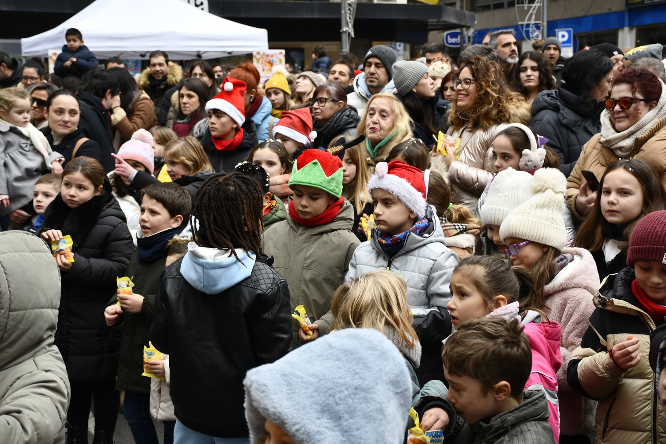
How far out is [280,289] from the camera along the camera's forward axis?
2.91 m

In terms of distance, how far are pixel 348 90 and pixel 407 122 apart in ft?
11.0

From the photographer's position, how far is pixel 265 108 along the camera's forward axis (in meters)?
7.35

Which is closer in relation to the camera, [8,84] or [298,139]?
[298,139]

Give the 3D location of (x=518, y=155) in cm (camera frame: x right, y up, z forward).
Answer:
(131, 47, 441)

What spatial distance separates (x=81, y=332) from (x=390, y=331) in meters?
2.43

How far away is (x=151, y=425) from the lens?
13.4 ft

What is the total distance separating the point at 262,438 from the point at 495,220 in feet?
8.06

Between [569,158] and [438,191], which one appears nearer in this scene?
[438,191]

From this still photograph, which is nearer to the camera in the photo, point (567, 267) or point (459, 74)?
point (567, 267)

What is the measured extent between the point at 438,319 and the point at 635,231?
1031 millimetres

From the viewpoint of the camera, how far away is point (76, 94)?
7.30m

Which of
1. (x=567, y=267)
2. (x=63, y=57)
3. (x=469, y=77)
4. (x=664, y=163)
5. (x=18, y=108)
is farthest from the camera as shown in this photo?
(x=63, y=57)

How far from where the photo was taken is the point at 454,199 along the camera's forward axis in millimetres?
5125

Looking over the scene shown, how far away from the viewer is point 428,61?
10422 millimetres

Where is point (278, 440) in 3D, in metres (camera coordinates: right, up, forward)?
(-0.13, -0.53, 1.53)

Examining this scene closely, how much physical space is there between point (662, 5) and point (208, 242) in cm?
3197

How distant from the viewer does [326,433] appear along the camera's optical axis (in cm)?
142

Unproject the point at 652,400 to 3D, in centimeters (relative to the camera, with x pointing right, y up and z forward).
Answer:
(139, -78, 273)

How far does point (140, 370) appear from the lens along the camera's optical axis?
13.0ft

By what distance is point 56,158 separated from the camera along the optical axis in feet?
20.3

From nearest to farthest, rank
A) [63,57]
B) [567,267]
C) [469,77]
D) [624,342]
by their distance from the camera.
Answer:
[624,342] < [567,267] < [469,77] < [63,57]

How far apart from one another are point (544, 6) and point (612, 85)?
861 inches
